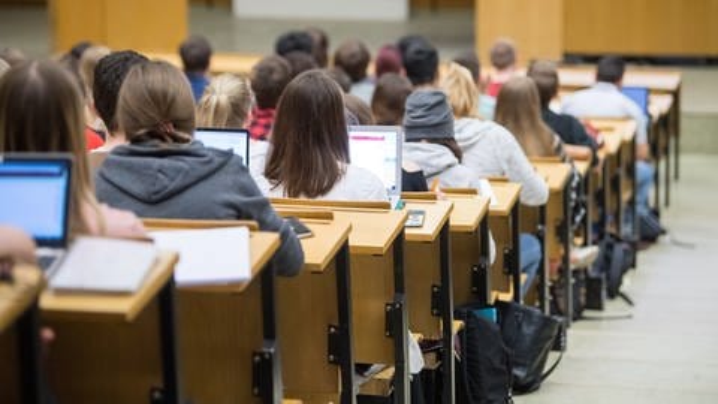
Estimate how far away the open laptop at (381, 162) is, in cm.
502.3
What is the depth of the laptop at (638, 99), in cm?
956.2
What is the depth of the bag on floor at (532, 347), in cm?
564.1
